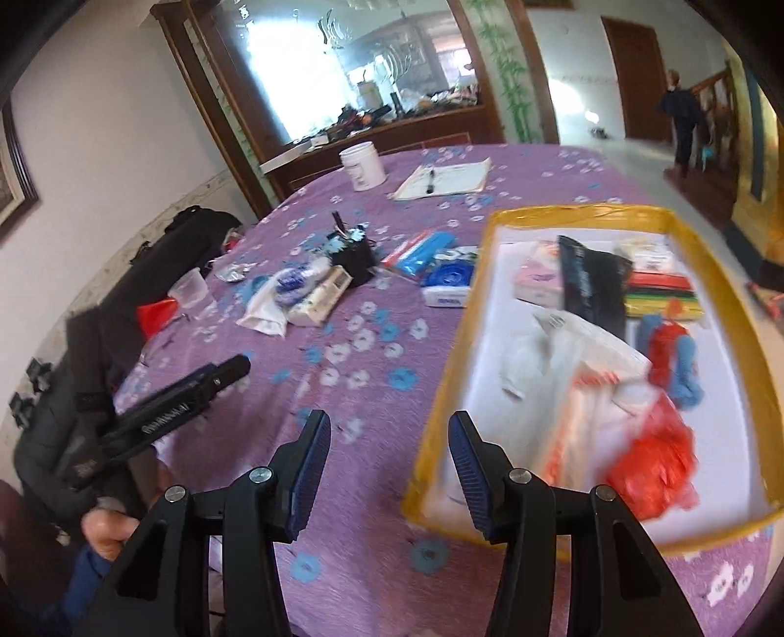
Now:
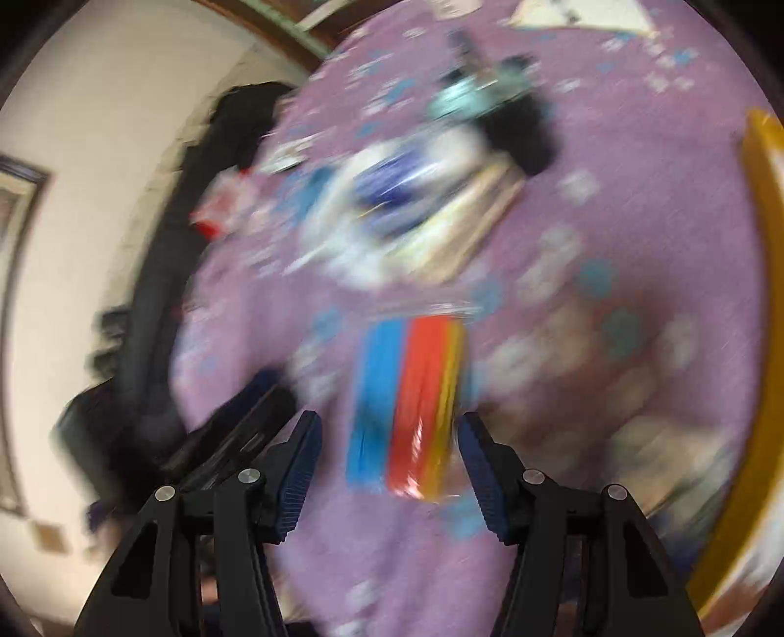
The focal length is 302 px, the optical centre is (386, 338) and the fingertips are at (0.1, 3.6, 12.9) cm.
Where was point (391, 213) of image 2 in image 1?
[292, 291]
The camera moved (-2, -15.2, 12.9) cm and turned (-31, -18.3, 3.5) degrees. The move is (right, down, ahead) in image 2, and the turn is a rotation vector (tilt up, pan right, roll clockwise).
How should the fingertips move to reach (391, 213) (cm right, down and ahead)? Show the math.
Same point in image 1: (292, 291)
Lens distortion: small
With the camera's turn undone = (292, 291) rotated by (31, 18.3, -3.5) degrees = (373, 99)
Disparity in y = 99 - 213 = -114 px
Pixels from centre = 99 - 338 = -239 px
Depth = (focal length × move down - pixels from centre × move ahead) / disparity = (302 × (-15.2) - (-239) × 12.9) / (-114) = (-4590.4 - (-3083.1)) / (-114) = -1507.3 / (-114) = 13.2 cm
Right of the camera ≈ 0.2 cm
Down from the camera ≈ -5.8 cm
From the fingertips = (right, down, depth) - fingertips = (0.2, -5.8, 13.2) - (0.1, 3.6, 12.9) = (0.1, -9.4, 0.3) cm
Would closing now pinch that exact spot? no
